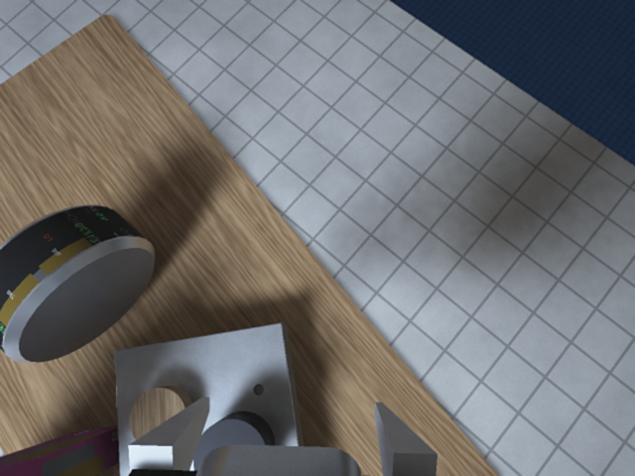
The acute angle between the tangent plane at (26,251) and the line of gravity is 77°.
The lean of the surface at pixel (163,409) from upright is 90°.
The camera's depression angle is 76°.
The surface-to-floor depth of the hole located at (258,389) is 5 mm.
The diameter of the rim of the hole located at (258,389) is 6 mm.
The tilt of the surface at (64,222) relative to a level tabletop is 39°.
